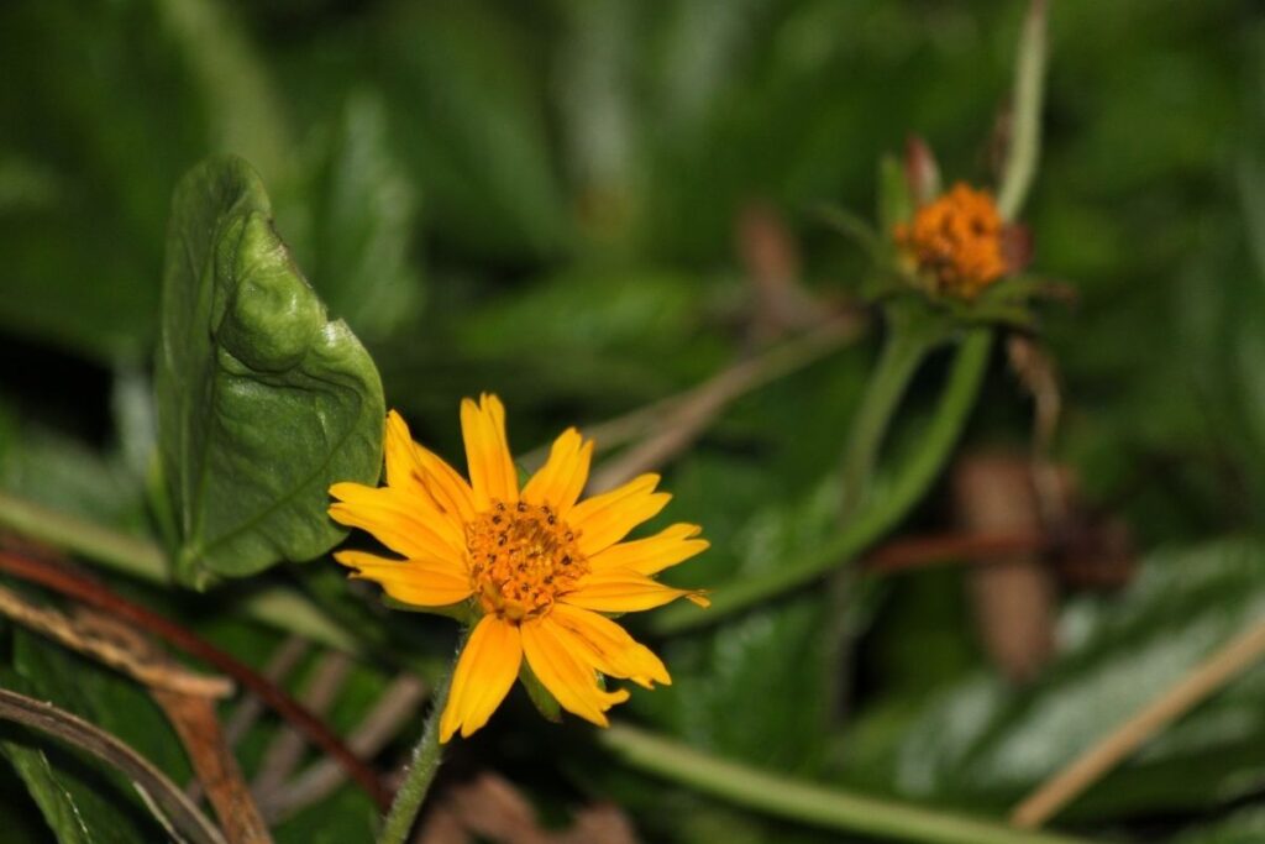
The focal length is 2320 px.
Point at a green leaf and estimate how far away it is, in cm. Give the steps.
Pixel: (255, 388)
Edge pixels: (224, 157), (273, 564)
Size in pixels = √((273 - 224)² + (564 - 157)²) = 410 px
True size ≈ 2.8 cm
Distance from the camera = focal length · true size / size in pixels = 2320 · 2.8 / 410 = 15.8 cm
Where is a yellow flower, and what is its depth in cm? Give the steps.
Pixel: (519, 564)
Edge pixels: (334, 485), (668, 677)
Size in pixels = √((668 - 334)² + (677 - 485)²) = 385 px
True size ≈ 2.5 cm
Distance from the camera = focal length · true size / size in pixels = 2320 · 2.5 / 385 = 15.1 cm
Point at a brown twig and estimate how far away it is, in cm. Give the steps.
Pixel: (708, 403)
Edge pixels: (589, 483), (860, 316)
Size in pixels = √((860 - 589)² + (483 - 316)²) = 318 px
True size ≈ 2.9 cm
Distance from the camera = focal length · true size / size in pixels = 2320 · 2.9 / 318 = 21.2 cm
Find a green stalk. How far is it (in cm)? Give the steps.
Pixel: (867, 515)
Edge pixels: (661, 634), (992, 337)
Size in pixels = √((992 - 661)² + (634 - 337)²) = 445 px
True size ≈ 3.5 cm
Distance from the camera = focal length · true size / size in pixels = 2320 · 3.5 / 445 = 18.2 cm
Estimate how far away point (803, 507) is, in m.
0.21
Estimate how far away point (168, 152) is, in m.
0.23
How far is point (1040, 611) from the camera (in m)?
0.22
